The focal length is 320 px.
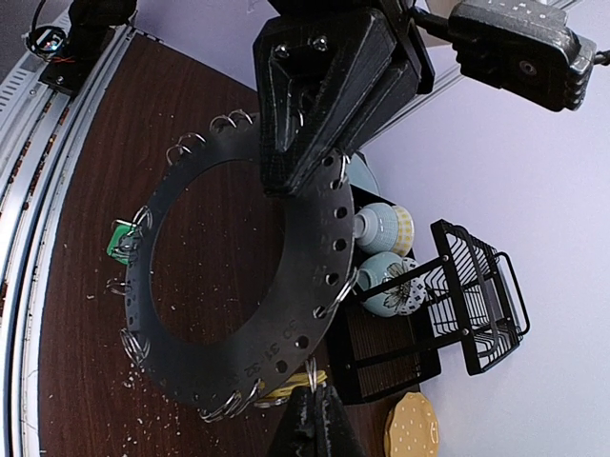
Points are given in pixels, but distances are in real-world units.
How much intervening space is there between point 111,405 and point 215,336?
15.9 centimetres

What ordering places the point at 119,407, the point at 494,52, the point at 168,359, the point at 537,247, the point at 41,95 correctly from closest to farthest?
the point at 494,52 → the point at 168,359 → the point at 119,407 → the point at 41,95 → the point at 537,247

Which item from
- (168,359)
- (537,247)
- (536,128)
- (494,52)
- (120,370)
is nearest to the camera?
(494,52)

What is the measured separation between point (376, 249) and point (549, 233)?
368mm

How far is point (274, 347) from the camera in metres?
0.103

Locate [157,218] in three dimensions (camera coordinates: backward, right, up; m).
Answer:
(-0.170, -0.086, 0.004)

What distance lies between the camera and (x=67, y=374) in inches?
9.25

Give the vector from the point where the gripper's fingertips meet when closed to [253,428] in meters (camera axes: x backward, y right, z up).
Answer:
(-0.258, -0.073, -0.203)

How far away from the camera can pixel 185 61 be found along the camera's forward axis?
1.861 ft

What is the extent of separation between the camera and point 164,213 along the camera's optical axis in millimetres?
168

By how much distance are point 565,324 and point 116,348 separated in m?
0.716

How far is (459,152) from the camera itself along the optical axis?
0.731 m

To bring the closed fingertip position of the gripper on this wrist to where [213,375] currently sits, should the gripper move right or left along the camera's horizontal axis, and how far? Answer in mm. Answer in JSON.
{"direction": "left", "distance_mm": 38}

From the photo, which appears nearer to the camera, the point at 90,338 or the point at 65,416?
the point at 65,416

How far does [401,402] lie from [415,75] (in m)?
0.596

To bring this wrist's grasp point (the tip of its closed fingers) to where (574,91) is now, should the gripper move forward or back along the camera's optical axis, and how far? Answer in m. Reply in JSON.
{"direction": "back", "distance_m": 0.017}

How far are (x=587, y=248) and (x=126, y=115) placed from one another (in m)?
0.844

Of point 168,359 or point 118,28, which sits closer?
point 168,359

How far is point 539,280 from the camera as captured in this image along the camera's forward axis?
524 mm

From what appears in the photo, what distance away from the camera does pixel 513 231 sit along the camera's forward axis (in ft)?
1.939

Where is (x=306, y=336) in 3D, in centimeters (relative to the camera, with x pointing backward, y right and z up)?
(-9.9, -0.1, -3.5)

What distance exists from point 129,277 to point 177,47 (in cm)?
65.3

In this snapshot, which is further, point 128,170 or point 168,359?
point 128,170

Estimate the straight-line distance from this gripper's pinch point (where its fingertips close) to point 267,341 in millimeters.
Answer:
26

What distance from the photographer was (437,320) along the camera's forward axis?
66.4 cm

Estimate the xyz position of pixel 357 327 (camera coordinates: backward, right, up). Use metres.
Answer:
(-0.574, 0.090, -0.188)

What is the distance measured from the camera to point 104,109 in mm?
393
